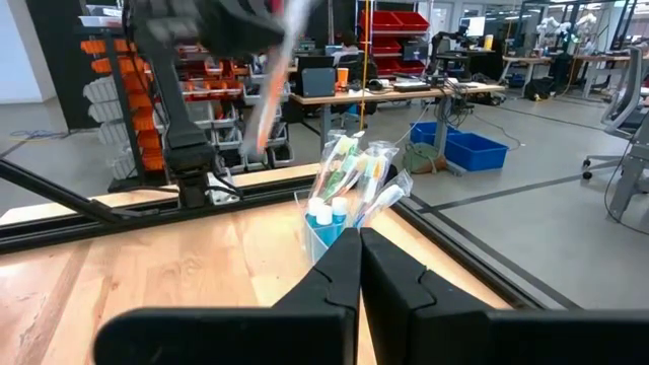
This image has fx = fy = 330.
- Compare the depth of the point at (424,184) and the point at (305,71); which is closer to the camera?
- The point at (305,71)
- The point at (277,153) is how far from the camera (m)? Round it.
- 2.4 m
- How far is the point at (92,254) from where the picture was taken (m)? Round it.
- 0.5 m
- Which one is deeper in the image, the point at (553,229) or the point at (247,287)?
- The point at (553,229)
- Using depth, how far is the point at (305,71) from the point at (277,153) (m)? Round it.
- 0.6 m
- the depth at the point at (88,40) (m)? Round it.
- 2.1 m
